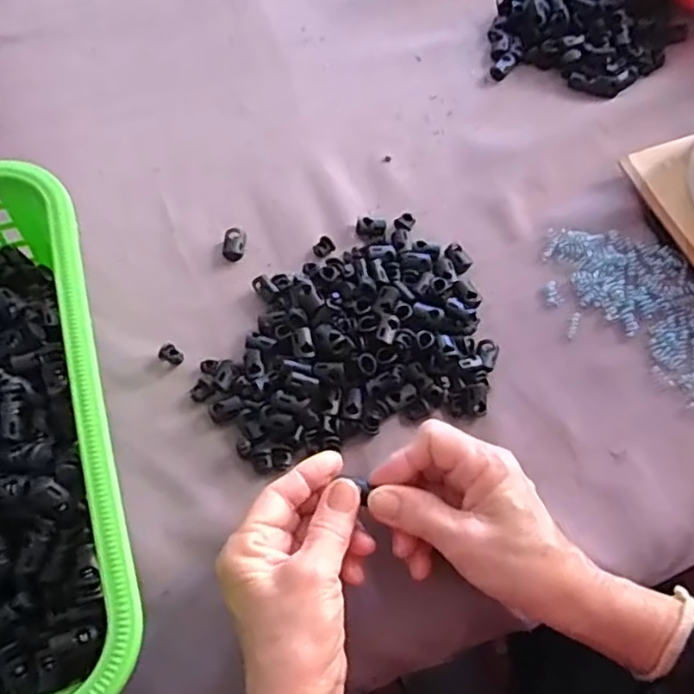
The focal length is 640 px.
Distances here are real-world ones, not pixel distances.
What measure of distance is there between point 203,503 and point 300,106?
0.31 meters

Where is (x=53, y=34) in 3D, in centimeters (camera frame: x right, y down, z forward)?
(-22.6, -23.9, 53.7)

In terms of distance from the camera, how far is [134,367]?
1.326 feet

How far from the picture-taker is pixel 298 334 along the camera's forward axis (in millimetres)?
395

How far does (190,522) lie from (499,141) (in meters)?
0.35

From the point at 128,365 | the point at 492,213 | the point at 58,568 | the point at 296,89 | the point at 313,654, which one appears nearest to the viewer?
the point at 313,654

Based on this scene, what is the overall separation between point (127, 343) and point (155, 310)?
2.9cm

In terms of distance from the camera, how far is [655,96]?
50.3cm

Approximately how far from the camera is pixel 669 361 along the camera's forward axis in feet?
1.33

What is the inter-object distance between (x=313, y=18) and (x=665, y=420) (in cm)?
41.2

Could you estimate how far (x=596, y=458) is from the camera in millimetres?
382

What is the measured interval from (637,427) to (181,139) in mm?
376

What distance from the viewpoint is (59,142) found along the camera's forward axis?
483 millimetres

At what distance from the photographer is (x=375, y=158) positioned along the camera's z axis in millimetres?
487

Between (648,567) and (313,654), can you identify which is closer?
(313,654)

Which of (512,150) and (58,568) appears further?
(512,150)

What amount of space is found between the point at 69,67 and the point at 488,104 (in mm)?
319

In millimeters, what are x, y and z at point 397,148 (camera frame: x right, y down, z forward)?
(39, -145, 492)

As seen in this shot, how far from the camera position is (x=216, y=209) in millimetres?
465

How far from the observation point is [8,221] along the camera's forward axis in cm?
40.0

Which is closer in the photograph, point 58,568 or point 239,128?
point 58,568

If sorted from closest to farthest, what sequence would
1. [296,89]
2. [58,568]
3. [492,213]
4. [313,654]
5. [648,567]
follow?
1. [313,654]
2. [58,568]
3. [648,567]
4. [492,213]
5. [296,89]

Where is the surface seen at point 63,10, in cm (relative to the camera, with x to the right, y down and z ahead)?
(-22.4, -26.5, 55.4)
